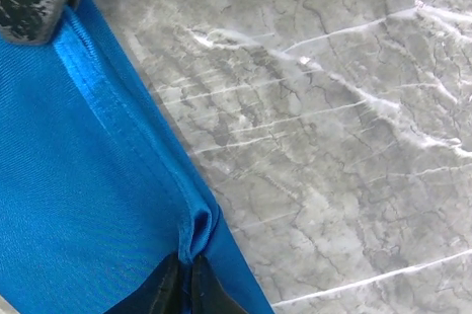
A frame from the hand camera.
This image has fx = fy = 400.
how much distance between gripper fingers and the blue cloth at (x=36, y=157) 6.4 cm
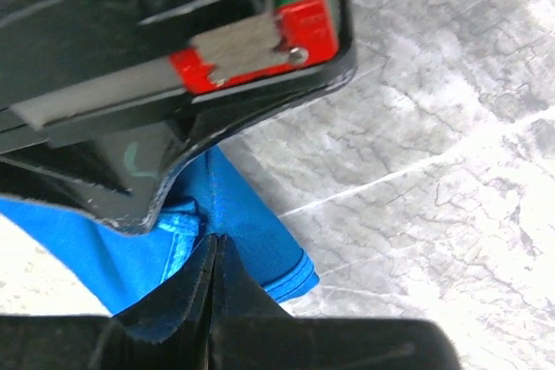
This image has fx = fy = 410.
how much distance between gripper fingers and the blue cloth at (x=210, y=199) 1.8 cm
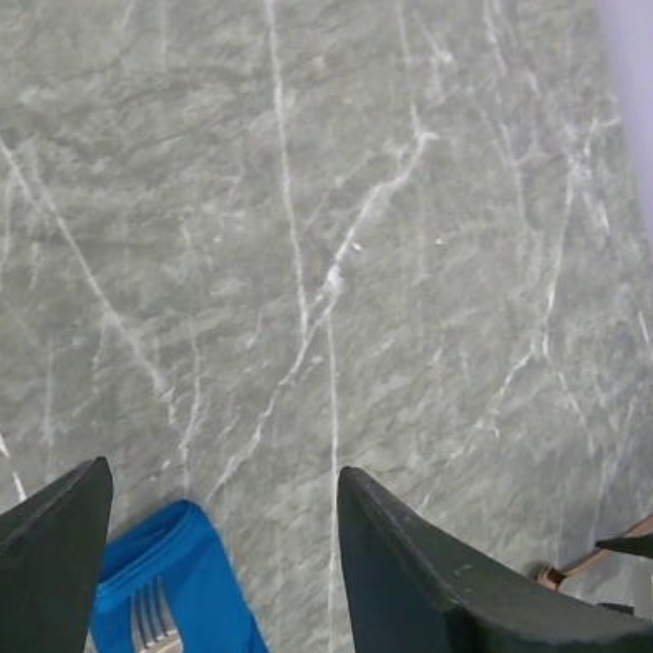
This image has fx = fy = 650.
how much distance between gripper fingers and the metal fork 23.7 cm
